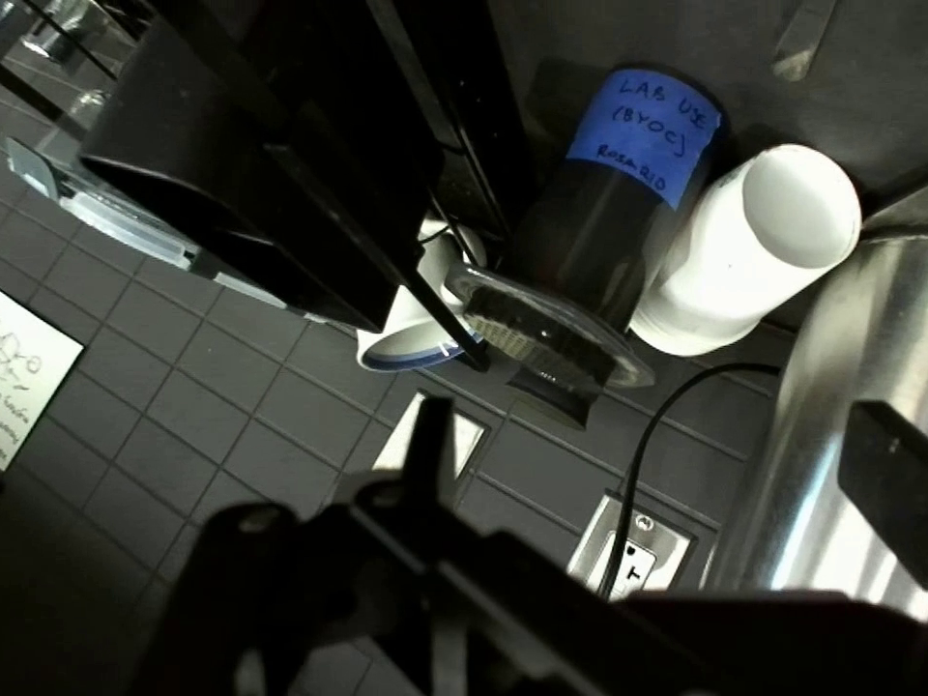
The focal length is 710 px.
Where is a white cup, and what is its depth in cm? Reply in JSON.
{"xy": [771, 233], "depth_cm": 28.8}
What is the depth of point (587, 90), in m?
0.342
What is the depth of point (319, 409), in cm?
55.4
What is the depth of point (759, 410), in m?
0.457
